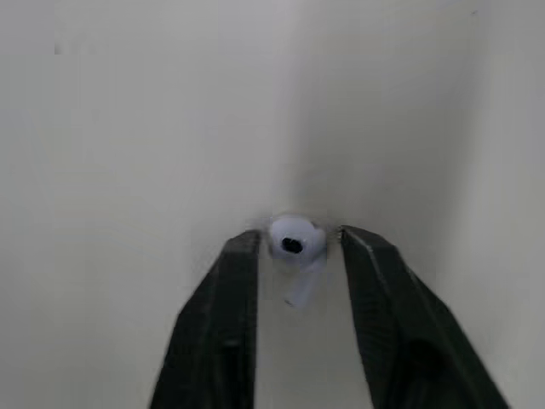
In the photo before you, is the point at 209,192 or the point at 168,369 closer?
the point at 168,369

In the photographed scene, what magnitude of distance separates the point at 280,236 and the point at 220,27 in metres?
0.058

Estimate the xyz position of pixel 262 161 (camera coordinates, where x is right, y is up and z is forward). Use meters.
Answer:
(-0.003, 0.013, 0.094)

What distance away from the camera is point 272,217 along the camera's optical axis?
98 millimetres

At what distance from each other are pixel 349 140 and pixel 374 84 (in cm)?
1.5

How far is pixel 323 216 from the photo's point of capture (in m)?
0.097

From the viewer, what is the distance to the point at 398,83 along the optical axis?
0.281 ft

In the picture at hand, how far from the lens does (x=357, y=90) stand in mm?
87

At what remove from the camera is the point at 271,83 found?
8.7 centimetres

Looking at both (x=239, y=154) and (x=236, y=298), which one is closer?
(x=236, y=298)

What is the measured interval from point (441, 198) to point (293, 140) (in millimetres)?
46

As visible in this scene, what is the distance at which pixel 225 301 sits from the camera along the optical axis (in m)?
0.068

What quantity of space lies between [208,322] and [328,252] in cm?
4.5

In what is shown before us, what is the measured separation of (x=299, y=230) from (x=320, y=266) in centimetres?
1.3

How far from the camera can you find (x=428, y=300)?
66 mm

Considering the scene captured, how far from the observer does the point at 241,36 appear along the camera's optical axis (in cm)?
8.4

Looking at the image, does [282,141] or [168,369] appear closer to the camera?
[168,369]

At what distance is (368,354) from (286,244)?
0.120 ft

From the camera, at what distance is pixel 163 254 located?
10.5cm

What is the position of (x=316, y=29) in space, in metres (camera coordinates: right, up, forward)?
(0.011, 0.045, 0.083)

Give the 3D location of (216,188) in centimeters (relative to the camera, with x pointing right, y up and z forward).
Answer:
(-1.6, 0.6, 9.7)
